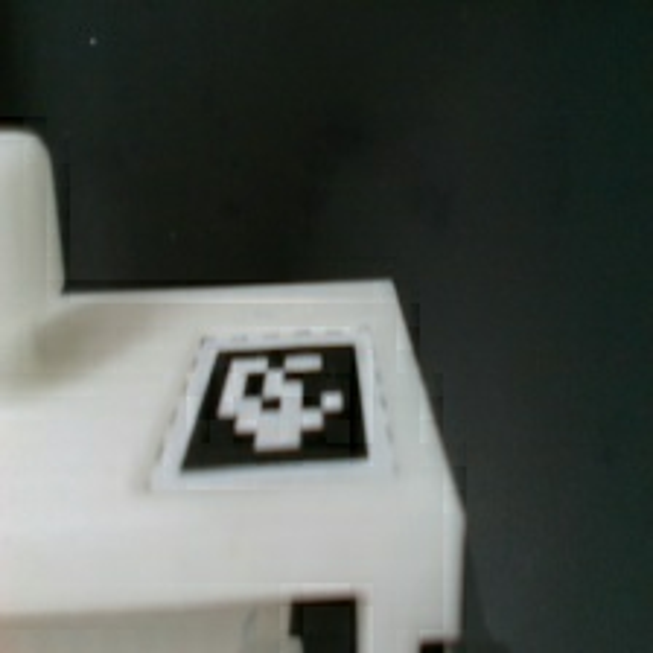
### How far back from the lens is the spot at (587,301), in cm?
Estimated at 13.6 cm.

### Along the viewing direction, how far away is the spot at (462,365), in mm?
Looks like 139 mm.

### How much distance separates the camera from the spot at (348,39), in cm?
Estimated at 12.2 cm.

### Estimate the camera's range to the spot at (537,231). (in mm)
It's 132 mm away.

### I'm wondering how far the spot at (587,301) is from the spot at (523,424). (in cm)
approx 2.7 cm

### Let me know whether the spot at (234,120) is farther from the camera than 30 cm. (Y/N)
N

